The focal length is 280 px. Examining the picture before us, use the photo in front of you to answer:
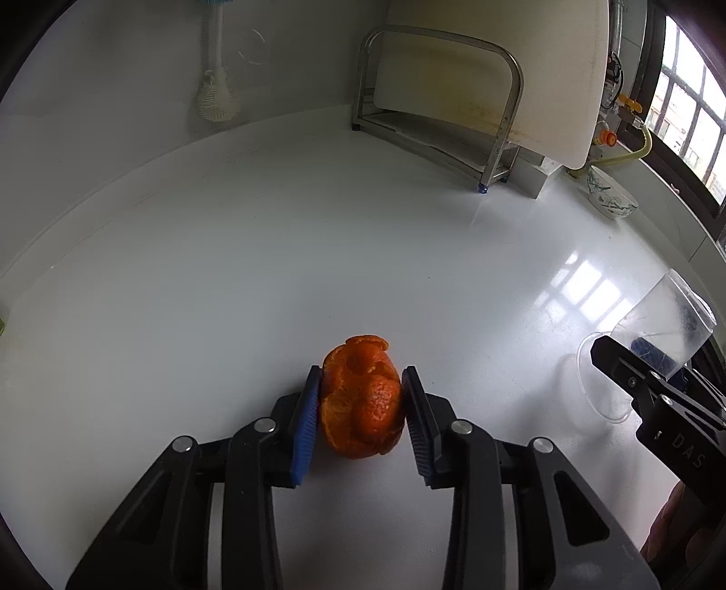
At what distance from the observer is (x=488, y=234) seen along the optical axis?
223 millimetres

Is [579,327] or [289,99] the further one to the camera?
[289,99]

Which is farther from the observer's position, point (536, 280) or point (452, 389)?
point (536, 280)

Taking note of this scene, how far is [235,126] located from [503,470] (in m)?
0.356

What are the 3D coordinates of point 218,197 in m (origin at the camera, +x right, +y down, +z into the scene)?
(-0.133, -0.098, 0.217)

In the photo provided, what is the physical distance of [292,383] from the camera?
129 mm

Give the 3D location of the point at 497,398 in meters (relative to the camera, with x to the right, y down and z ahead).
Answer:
(0.074, 0.052, 0.134)

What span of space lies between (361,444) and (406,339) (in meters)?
0.071

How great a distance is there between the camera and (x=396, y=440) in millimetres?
98

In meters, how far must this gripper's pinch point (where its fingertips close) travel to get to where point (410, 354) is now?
0.031

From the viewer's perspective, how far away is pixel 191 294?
153 millimetres

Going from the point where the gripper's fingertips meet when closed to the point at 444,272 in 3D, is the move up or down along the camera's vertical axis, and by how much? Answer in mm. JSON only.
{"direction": "up", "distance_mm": 56}

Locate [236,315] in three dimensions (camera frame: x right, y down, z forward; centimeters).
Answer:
(-7.3, 0.6, 14.8)

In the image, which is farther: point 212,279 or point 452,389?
point 212,279

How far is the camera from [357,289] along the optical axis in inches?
6.64

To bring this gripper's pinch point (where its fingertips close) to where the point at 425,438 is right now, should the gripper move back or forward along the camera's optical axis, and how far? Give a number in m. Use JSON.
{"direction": "back", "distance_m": 0.056}

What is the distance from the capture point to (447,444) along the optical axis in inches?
2.87

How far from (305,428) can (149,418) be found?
0.098 m

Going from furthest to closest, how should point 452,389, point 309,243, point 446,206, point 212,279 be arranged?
point 446,206 > point 309,243 > point 212,279 > point 452,389

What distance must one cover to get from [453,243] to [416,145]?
0.176 metres

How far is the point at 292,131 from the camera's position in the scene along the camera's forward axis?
294 millimetres

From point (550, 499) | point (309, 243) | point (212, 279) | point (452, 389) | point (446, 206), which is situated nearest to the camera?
point (550, 499)

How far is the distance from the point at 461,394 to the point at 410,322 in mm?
50

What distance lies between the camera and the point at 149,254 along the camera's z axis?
0.555 ft

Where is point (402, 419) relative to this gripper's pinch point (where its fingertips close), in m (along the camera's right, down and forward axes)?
(0.015, 0.009, -0.032)

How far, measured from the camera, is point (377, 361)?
10.9cm

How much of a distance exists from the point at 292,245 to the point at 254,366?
0.298ft
